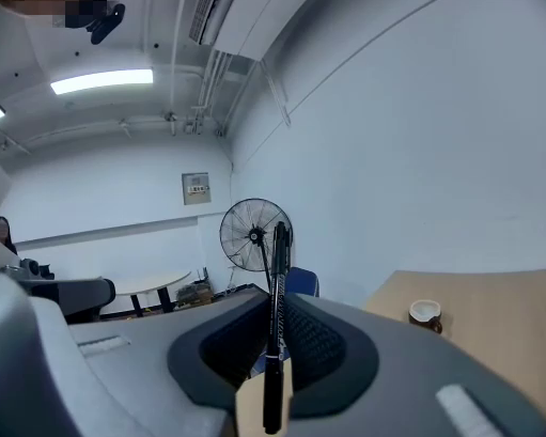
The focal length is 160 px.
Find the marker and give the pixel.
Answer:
[276, 316]

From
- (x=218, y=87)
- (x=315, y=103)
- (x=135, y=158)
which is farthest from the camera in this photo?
(x=135, y=158)

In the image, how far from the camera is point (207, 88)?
182.6cm

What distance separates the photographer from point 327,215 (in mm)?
1235

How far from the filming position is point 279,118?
1566mm

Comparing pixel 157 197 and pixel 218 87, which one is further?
pixel 157 197

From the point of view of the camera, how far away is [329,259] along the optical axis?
126.5cm

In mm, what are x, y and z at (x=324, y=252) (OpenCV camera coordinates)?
(432, 290, 1309)

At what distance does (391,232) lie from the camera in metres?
0.82

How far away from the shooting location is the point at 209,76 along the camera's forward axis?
64.60 inches

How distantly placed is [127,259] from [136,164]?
1.59m

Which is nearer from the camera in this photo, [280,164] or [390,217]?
[390,217]

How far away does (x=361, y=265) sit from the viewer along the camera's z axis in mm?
1015

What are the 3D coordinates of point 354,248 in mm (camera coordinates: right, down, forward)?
(574, 214, 1060)

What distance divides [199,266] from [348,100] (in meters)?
2.97

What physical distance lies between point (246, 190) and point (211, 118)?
1.49 metres

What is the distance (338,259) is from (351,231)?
0.860 ft

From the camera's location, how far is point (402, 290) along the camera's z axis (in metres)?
0.56
